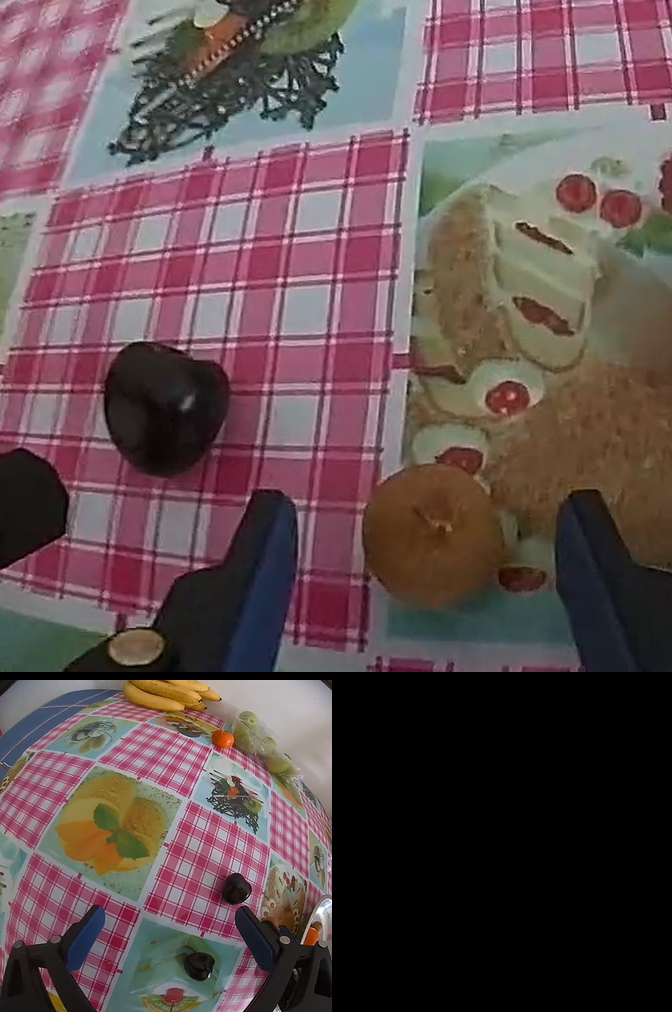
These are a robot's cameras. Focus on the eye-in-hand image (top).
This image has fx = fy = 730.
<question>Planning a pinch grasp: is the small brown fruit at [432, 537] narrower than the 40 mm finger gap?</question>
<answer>Yes</answer>
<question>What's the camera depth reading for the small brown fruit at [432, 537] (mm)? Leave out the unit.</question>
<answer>118</answer>
